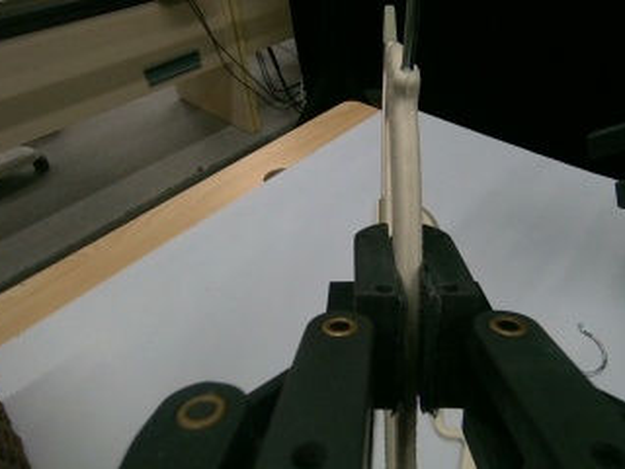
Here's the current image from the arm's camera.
[request] Could you estimate how far the surface at (67, 434) is from the camera? No need to be exact. Spell it out.
[reply] thirty-five centimetres
[request] Along the viewing direction, how far away is the surface at (161, 108)? No need to be exact. Spell it out.
[reply] two hundred eight centimetres
[request] Can you tell me whether the surface at (137, 167) or the surface at (383, 352) is closer to the camera?
[reply] the surface at (383, 352)
[request] What is the depth separation between the surface at (229, 67) and the surface at (209, 116), the farther of the two? No need to be exact. Spell it out.
[reply] thirty-three centimetres
[request] For this image, determine the depth of the surface at (83, 415). No need to be exact. Spell it out.
[reply] thirty-six centimetres
